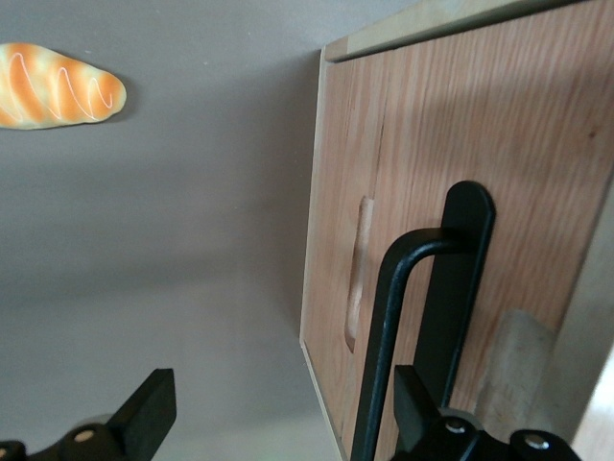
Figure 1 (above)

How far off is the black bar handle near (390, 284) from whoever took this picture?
15.3 cm
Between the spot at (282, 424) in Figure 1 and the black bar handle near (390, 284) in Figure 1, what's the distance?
43.6 cm
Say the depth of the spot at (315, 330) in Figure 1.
40.1 cm
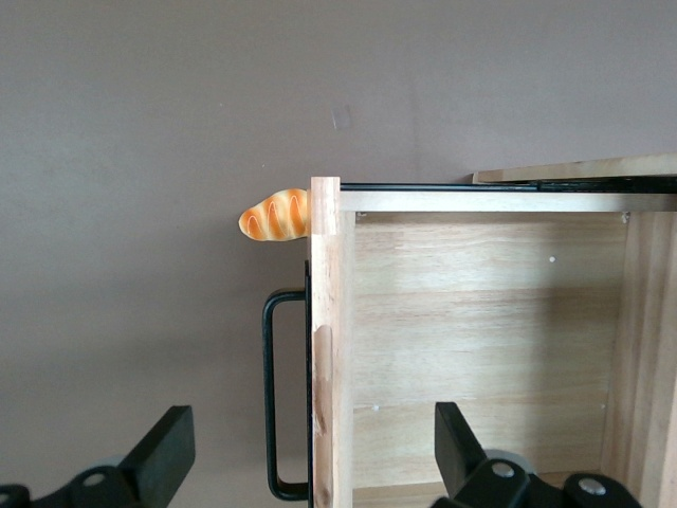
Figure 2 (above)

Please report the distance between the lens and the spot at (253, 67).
50.4 cm
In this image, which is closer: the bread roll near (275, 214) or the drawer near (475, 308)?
The drawer
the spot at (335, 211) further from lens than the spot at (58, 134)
Nope
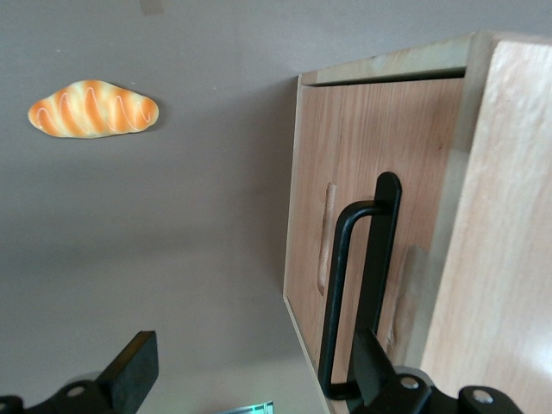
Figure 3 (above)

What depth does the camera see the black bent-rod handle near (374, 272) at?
24.3 cm
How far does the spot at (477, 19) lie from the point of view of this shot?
46.1 cm
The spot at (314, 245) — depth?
38.8 cm
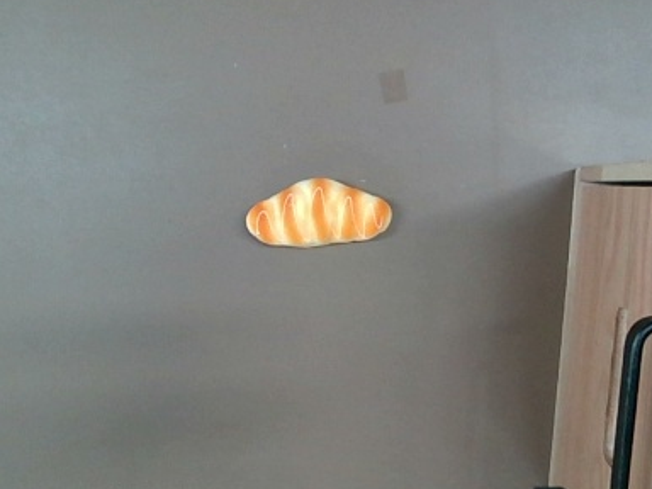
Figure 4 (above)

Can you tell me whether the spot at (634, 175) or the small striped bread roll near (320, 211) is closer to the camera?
The spot at (634, 175)
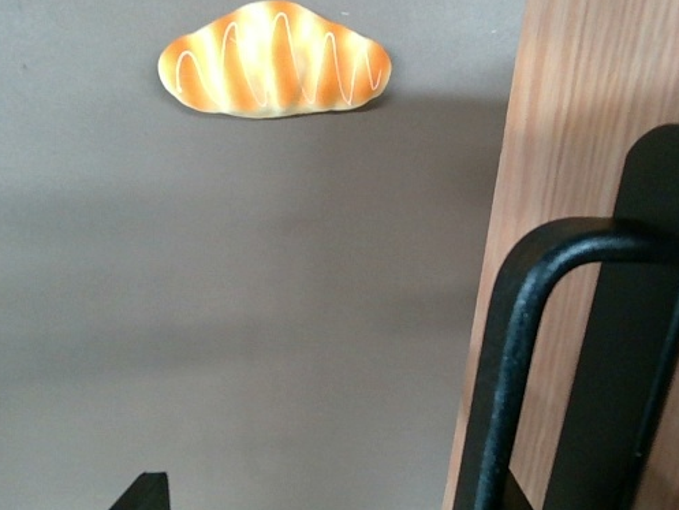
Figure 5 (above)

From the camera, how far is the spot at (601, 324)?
13.6 cm
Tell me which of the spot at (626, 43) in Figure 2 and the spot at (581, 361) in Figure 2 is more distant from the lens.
The spot at (626, 43) in Figure 2
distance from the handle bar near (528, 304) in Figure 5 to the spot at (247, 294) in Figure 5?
28.7 cm
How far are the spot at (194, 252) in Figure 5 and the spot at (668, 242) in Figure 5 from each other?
30.2 cm
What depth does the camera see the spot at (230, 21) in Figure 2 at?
49.2 cm
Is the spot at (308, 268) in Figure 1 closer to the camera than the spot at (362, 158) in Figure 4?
Yep
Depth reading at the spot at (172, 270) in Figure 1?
39.7 cm
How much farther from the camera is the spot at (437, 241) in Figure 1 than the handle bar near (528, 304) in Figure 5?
4.2 cm
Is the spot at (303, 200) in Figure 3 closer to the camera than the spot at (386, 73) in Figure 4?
Yep
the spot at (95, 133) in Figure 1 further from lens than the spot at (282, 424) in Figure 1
Nope
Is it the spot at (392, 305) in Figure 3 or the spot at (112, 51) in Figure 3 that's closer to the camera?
The spot at (392, 305) in Figure 3
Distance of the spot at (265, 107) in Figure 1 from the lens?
36.3 cm
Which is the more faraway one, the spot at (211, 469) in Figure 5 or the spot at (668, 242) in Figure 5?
The spot at (211, 469) in Figure 5
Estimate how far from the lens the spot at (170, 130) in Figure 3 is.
42.6 cm
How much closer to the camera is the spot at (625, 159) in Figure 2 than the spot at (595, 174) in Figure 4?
26.4 cm
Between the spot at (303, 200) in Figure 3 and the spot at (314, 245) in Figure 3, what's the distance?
6.8 cm
